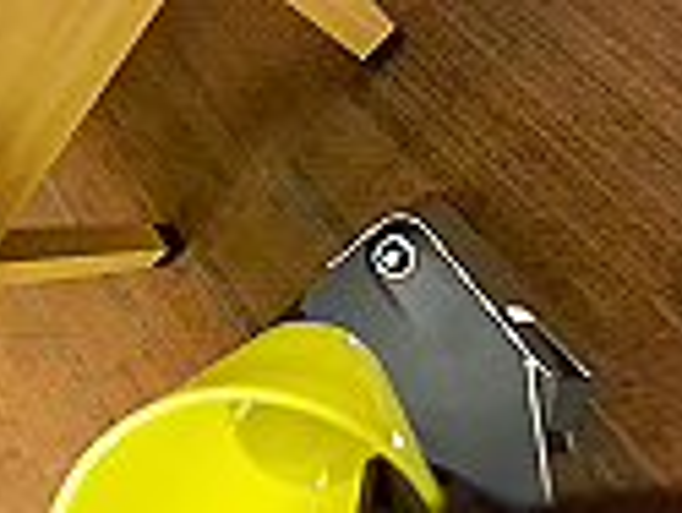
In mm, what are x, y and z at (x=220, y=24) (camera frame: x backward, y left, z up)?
(-1079, 265, 512)

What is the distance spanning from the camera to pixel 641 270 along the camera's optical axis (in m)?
0.770

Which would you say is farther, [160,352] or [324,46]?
[160,352]

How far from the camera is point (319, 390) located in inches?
4.89

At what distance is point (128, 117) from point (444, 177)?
2.738 ft

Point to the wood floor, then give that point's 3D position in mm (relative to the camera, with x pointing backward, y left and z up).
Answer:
[581, 166], at (-793, -380, 143)

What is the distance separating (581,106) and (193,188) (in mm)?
822

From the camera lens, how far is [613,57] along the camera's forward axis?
763 mm

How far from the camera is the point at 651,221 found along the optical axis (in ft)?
2.491

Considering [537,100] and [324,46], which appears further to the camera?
[324,46]

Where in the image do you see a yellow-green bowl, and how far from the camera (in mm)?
(264, 439), 160 mm

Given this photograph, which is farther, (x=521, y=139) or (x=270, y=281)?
(x=270, y=281)

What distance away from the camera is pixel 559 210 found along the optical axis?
0.809m

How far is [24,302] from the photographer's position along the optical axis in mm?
1544

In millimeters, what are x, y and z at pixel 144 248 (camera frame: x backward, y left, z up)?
(-1073, 432, 18)

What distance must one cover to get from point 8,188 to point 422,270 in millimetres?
452

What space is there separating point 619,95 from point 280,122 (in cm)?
61.4

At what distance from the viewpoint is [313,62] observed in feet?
3.231

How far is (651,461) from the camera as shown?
78.7 cm
